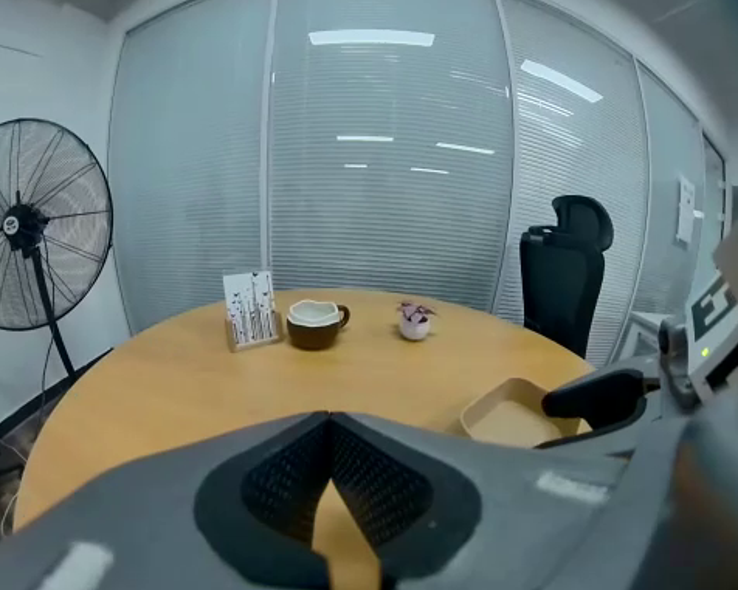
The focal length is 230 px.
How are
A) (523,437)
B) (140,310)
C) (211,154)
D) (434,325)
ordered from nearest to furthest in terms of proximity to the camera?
(523,437) → (434,325) → (211,154) → (140,310)

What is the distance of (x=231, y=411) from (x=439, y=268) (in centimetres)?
94.5

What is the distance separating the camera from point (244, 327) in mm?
371

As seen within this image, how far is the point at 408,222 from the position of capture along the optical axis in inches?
37.43

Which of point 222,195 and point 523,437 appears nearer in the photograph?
point 523,437

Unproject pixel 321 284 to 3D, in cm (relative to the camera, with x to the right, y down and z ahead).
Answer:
(-20.6, -4.8, 101.3)

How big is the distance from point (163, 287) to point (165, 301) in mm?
84

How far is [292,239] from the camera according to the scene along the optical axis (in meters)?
0.950

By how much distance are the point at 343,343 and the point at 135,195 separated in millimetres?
1374

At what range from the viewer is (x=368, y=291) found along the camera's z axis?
0.814 meters

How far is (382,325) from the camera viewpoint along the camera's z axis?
0.541 metres

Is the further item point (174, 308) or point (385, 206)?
point (174, 308)

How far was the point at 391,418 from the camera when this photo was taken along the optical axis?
10.61 inches

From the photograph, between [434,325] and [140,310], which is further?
[140,310]

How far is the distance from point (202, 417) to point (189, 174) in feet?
3.703

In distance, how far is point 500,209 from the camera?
37.23 inches

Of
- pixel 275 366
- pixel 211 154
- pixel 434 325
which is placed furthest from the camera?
pixel 211 154

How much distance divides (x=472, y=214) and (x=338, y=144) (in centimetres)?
61.5

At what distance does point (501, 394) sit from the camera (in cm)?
29.3

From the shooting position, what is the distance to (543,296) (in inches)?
31.27

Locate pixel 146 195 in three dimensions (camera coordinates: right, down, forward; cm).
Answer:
(-111.7, -52.9, 82.3)

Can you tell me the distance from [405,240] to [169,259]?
116.9 cm

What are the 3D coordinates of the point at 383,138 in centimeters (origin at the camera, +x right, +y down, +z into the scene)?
(7.6, -62.2, 84.4)
